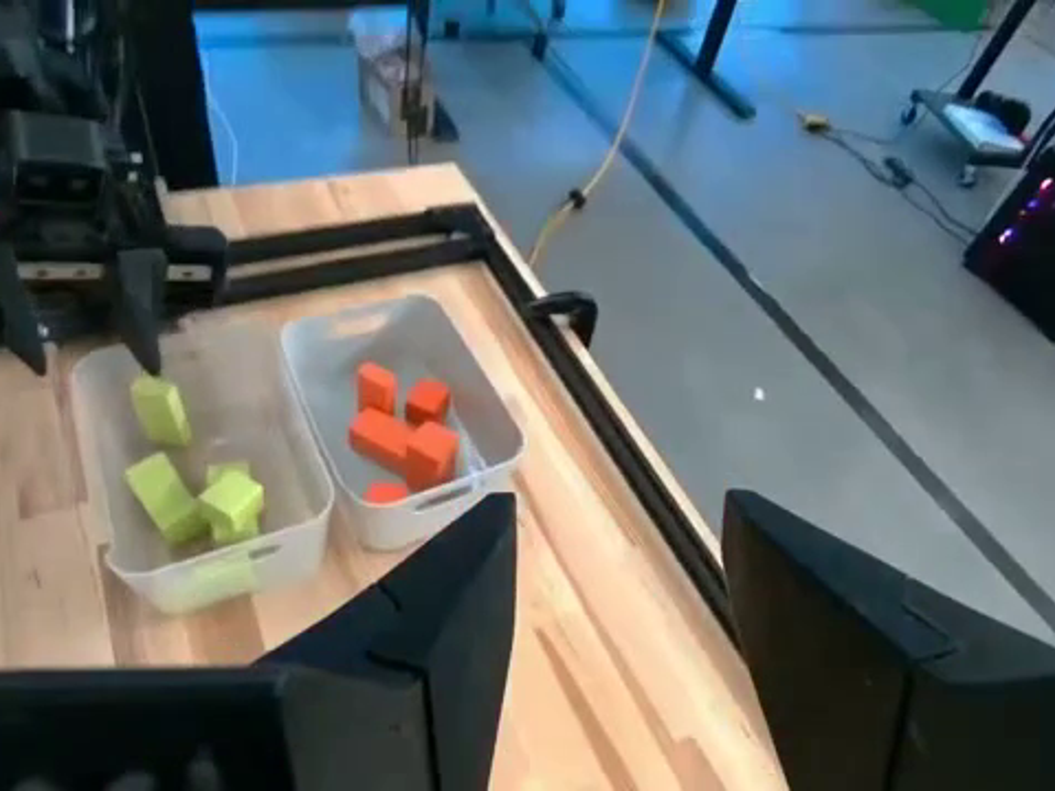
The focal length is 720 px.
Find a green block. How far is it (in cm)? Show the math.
Location: (154, 480)
Edges: (141, 462), (192, 536)
Apparent span = √((192 - 141)² + (536 - 462)²) = 90 px
Actual span ≈ 6.7 cm
Distance = focal length × actual span / apparent span = 720 × 6.7 / 90 = 53.6 cm
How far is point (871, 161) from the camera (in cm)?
324.0
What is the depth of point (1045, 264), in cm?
260.3
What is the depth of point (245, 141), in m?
2.308
